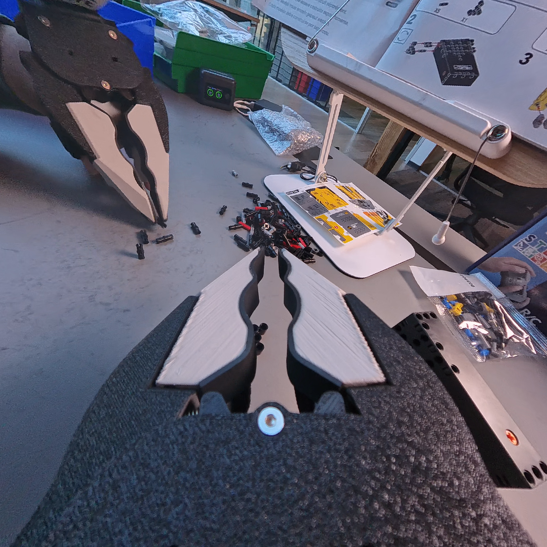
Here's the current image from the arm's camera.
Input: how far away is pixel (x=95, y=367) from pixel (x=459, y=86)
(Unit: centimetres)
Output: 34.1 cm.
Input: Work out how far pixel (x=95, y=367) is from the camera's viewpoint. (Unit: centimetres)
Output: 14.7 cm.
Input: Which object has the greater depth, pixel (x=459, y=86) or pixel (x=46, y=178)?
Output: Pixel (x=46, y=178).
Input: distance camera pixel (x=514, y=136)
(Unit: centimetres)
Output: 17.8 cm.
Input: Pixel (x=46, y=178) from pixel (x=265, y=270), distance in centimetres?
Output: 24.6 cm.
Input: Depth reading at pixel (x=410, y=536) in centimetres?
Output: 3.7 cm.
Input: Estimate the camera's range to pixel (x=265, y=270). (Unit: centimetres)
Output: 24.3 cm.
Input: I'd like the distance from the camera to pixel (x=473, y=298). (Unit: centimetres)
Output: 28.3 cm.
